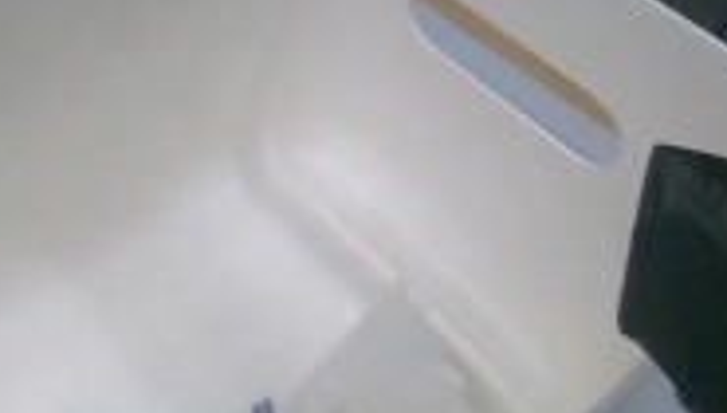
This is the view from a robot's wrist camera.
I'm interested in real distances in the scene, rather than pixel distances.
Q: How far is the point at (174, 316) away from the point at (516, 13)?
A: approx. 16.6 cm
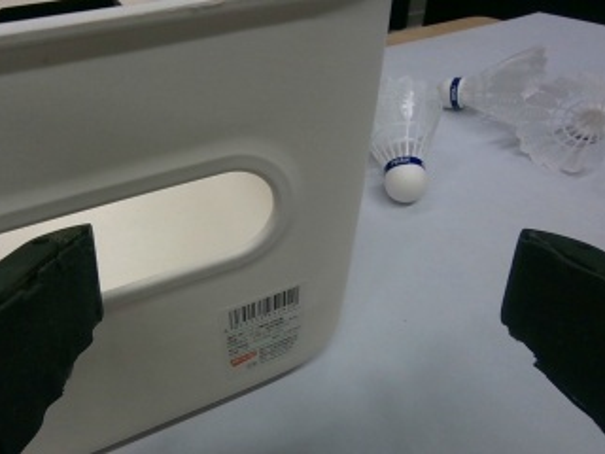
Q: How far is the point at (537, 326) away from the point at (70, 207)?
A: approx. 10.1 cm
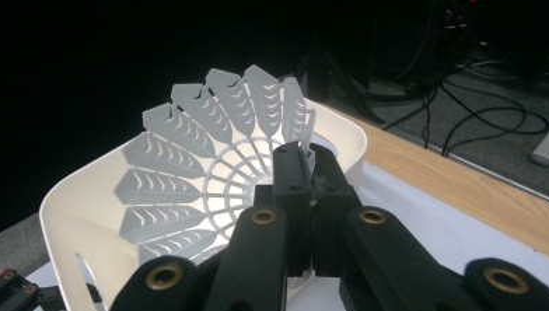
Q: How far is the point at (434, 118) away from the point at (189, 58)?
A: approx. 116.8 cm
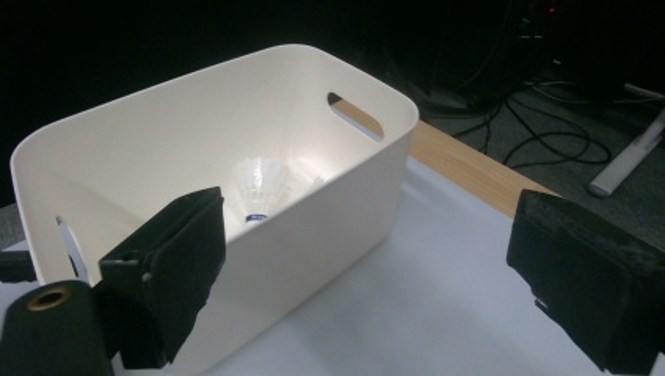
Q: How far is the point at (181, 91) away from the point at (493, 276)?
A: approx. 33.5 cm
